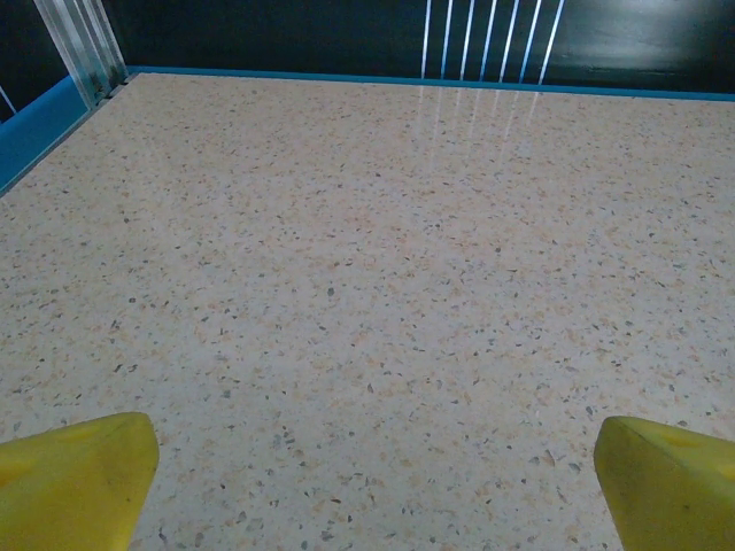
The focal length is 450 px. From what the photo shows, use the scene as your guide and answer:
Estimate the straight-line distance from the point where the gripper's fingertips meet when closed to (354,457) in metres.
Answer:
0.084

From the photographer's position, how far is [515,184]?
289 mm

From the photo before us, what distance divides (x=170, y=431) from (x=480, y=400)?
0.413 ft

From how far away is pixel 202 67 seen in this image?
454mm

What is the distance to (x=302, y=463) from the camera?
167 millimetres

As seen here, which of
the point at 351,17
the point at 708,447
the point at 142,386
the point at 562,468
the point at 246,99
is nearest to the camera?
the point at 708,447

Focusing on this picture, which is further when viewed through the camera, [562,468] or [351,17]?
[351,17]

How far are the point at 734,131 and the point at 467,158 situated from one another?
21.3 cm

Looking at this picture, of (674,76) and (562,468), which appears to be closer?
(562,468)

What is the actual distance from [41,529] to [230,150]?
0.287m

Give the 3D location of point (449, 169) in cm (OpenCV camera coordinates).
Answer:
(5.5, -7.1, 30.1)

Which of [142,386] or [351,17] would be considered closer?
[142,386]

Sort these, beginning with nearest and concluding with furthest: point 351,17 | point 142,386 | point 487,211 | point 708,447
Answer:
point 708,447
point 142,386
point 487,211
point 351,17

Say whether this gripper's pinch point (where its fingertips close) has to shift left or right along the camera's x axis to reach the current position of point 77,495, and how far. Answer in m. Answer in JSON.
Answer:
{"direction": "left", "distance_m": 0.048}

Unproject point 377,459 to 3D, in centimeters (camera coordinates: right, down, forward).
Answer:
(0.4, 7.0, 16.8)

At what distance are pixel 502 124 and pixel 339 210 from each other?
6.32 inches

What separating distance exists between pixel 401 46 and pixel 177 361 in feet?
1.150

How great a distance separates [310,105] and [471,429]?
29.0cm

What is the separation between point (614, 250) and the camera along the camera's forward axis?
0.809 ft

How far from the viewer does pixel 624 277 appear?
0.233 metres

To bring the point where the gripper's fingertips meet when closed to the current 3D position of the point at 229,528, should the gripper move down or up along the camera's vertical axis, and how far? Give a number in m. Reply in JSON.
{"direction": "down", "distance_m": 0.053}

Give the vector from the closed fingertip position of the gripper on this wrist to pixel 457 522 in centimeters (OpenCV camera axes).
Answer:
(3.0, 5.1, 6.0)

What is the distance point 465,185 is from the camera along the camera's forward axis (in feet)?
0.947

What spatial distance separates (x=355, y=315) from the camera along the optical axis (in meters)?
0.216

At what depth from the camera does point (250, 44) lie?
1.411ft

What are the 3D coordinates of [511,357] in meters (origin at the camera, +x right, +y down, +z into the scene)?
(0.064, 0.037, 0.199)

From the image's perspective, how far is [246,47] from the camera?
43.4 centimetres
